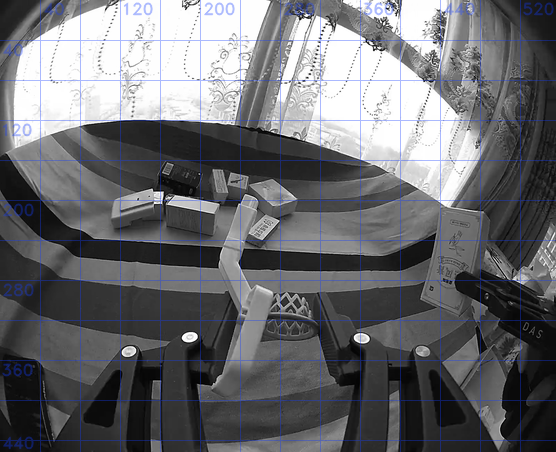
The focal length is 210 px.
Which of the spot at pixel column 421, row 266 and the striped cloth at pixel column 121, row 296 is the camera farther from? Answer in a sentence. For the spot at pixel column 421, row 266 versus the striped cloth at pixel column 121, row 296, the deeper object is the spot at pixel column 421, row 266.
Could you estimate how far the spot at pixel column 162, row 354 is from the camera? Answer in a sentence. The spot at pixel column 162, row 354 is at a depth of 7.0 centimeters.
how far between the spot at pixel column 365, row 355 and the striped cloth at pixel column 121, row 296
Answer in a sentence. The estimated distance from the striped cloth at pixel column 121, row 296 to the spot at pixel column 365, row 355 is 25.5 centimeters.
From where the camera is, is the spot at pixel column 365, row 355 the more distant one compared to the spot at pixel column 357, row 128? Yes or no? no
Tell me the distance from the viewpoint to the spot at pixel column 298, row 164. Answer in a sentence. The spot at pixel column 298, row 164 appears at a camera distance of 52.1 centimeters.
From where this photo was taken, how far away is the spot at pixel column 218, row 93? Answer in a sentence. In camera coordinates, the spot at pixel column 218, row 93 has a depth of 42.0 centimeters.
